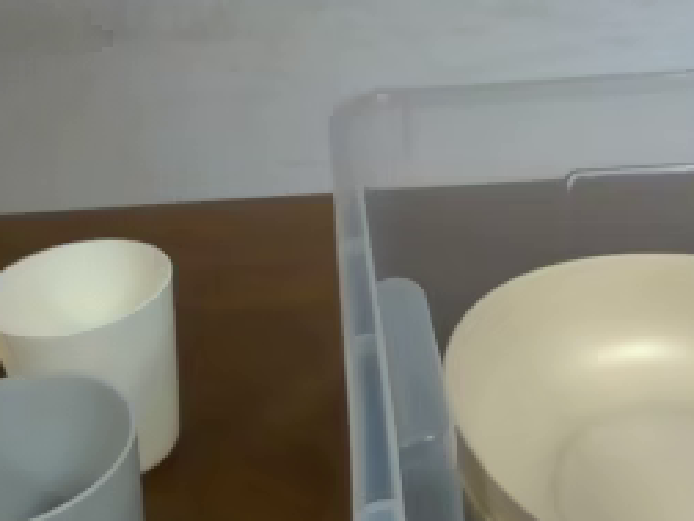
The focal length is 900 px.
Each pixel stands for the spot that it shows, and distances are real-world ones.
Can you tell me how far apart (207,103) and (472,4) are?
0.608 ft

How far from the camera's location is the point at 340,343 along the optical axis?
0.46m

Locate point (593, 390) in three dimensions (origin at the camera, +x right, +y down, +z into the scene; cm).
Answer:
(9.8, 5.2, 35.4)

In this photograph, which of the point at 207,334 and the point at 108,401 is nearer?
the point at 108,401

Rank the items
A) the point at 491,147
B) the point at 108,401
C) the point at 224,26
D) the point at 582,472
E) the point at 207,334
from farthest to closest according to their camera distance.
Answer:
the point at 224,26, the point at 207,334, the point at 491,147, the point at 582,472, the point at 108,401

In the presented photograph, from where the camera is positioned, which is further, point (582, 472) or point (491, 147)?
point (491, 147)

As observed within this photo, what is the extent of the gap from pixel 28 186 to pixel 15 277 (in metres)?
0.30

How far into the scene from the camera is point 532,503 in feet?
1.00

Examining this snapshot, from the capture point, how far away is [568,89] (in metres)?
0.37

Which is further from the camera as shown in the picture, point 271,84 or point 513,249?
point 271,84

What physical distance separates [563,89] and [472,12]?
231 mm

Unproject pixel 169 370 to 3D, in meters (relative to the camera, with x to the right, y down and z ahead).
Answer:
(-0.072, 0.045, 0.361)

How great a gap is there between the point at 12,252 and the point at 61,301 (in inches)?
9.46

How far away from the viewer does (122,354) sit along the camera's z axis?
0.33 metres

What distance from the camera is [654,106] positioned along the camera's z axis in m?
0.37

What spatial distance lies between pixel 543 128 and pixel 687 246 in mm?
89

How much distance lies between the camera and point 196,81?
602 mm

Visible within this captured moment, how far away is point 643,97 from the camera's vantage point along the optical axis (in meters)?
0.37

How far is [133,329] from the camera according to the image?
0.33 m

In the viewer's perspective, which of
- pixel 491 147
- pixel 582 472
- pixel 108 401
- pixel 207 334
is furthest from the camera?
pixel 207 334

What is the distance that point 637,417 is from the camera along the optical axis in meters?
0.35

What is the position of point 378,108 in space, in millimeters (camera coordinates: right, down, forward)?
(12, -60, 361)

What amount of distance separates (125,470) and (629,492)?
0.566ft
